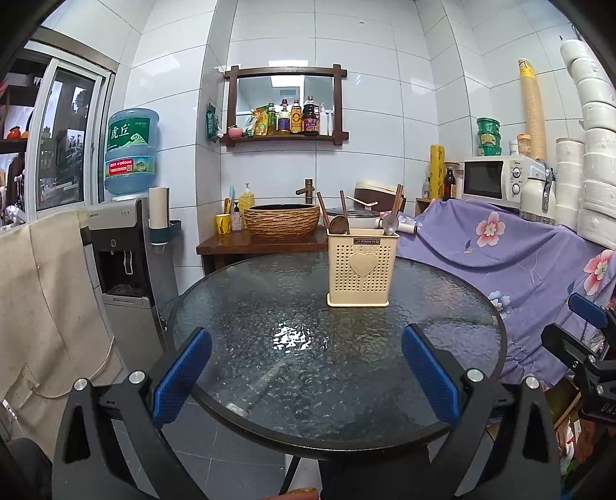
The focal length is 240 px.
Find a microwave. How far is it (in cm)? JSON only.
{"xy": [492, 179], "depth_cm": 84.4}
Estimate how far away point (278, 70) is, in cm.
113.9
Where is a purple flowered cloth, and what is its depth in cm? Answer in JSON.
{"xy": [484, 252], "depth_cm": 77.5}
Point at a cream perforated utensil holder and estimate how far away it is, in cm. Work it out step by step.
Position in the image: (362, 257)
Opposite edges: (329, 267), (393, 268)
Size in pixels = √((393 - 329)² + (268 - 267)²) = 64 px
Actual size ≈ 13.5 cm
Depth = focal length · actual size / size in pixels = 240 · 13.5 / 64 = 50.6 cm
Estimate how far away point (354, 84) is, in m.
1.237
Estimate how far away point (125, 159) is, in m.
0.703
